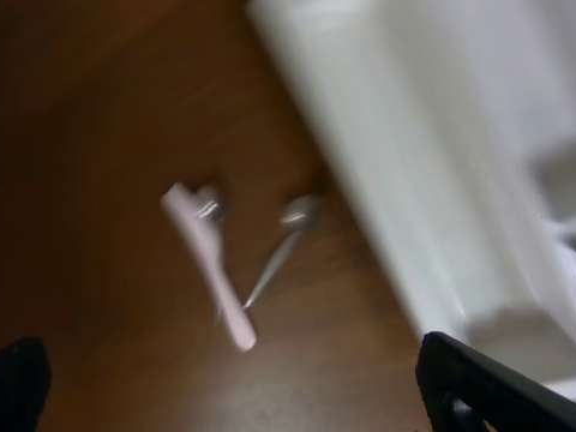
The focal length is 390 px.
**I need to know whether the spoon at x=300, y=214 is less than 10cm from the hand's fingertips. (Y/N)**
N

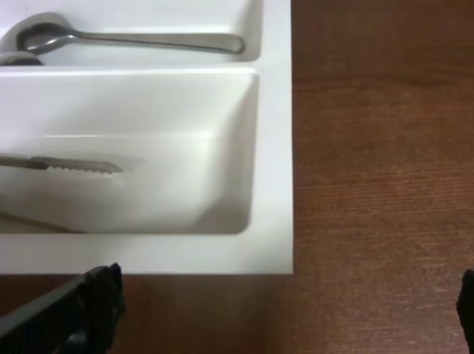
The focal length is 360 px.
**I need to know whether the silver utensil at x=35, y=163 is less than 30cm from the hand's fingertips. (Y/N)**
Y

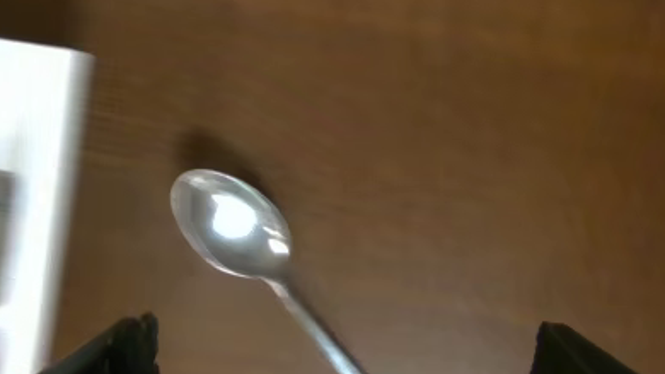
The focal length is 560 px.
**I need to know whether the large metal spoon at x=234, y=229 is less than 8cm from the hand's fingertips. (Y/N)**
N

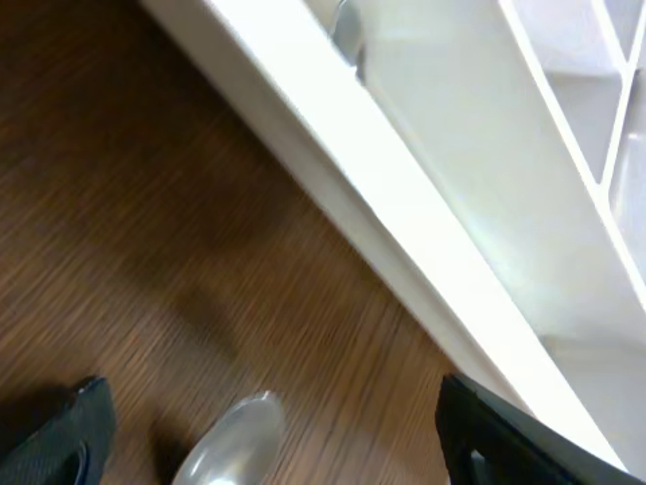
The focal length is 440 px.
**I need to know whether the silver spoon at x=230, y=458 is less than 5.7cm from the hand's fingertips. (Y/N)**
Y

